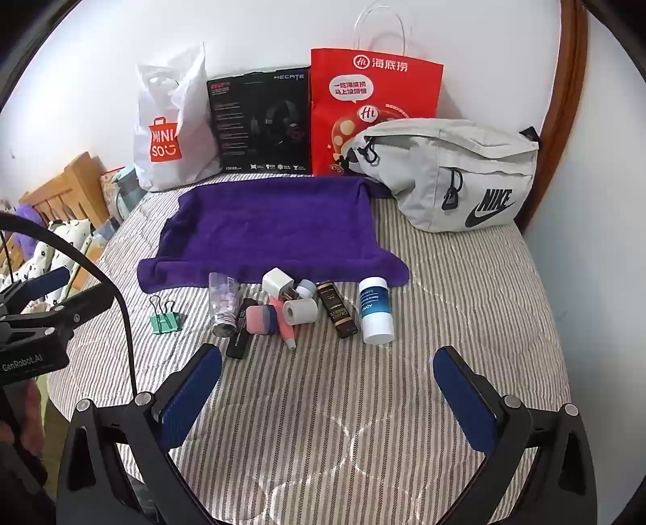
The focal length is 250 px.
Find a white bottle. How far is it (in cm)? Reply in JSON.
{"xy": [378, 325], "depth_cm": 26.3}
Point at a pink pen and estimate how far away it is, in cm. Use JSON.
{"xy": [286, 330], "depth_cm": 27.9}
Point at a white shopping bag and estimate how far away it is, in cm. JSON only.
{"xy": [176, 150], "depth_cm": 39.5}
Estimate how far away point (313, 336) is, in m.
0.288
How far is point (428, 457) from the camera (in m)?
0.195
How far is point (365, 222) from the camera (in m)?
0.369
